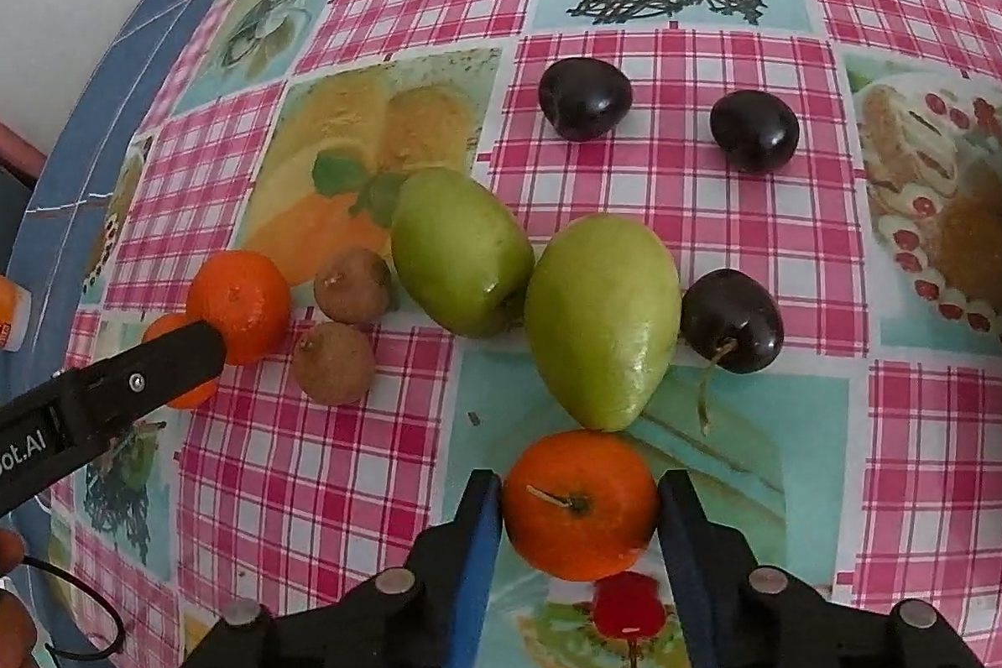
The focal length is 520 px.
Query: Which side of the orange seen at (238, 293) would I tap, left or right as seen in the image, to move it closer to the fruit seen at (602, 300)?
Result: left
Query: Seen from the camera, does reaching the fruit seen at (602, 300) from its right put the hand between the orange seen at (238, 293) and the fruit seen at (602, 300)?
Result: no
